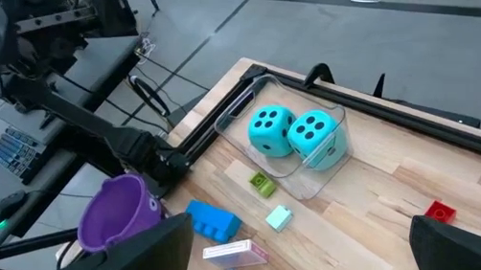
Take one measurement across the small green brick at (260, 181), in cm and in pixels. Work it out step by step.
Real size ~ 5.4 cm
Endpoints: (254, 175), (272, 193)
Apparent size = sqrt((272 - 254)**2 + (193 - 175)**2) = 25 px
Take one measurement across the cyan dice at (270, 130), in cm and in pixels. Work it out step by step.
Real size ~ 10.5 cm
Endpoints: (268, 156), (273, 105)
Apparent size = sqrt((273 - 268)**2 + (156 - 105)**2) = 51 px
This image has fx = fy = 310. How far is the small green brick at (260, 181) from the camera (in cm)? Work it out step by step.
Distance from the camera = focal length * real size / apparent size = 310 * 5.4 / 25 = 67.0 cm
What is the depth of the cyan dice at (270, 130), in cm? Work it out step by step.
Distance from the camera = focal length * real size / apparent size = 310 * 10.5 / 51 = 63.8 cm
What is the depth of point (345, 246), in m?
0.508
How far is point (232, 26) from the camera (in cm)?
304.3
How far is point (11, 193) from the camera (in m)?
0.966
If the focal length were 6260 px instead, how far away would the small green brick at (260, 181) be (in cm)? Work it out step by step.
Distance from the camera = focal length * real size / apparent size = 6260 * 5.4 / 25 = 1352.2 cm
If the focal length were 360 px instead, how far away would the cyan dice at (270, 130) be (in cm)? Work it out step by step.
Distance from the camera = focal length * real size / apparent size = 360 * 10.5 / 51 = 74.1 cm
